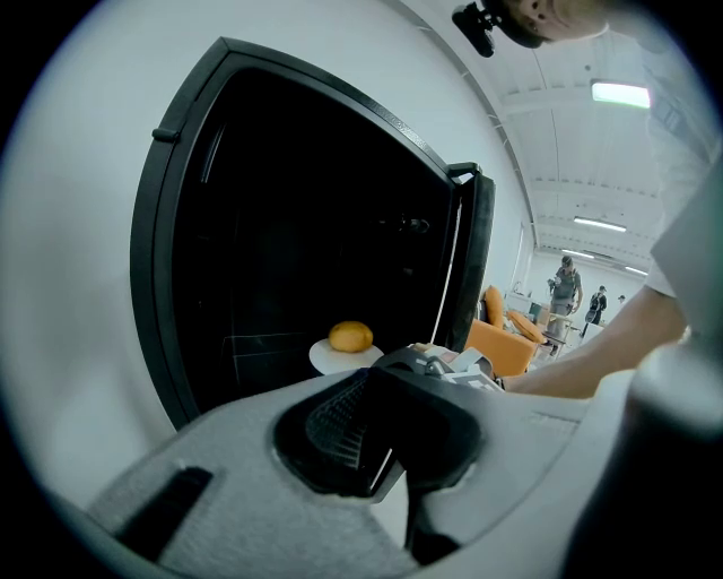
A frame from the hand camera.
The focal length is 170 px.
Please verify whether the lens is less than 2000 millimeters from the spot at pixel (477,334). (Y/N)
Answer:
Y
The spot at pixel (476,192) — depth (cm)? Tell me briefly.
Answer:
From where the picture was taken, the spot at pixel (476,192) is about 22.4 centimeters away.
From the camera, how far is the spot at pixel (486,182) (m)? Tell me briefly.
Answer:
The spot at pixel (486,182) is at a depth of 0.216 meters.
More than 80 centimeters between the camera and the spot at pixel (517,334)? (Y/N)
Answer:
Y
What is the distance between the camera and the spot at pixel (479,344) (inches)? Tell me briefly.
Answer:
Looking through the camera, the spot at pixel (479,344) is about 46.4 inches away.
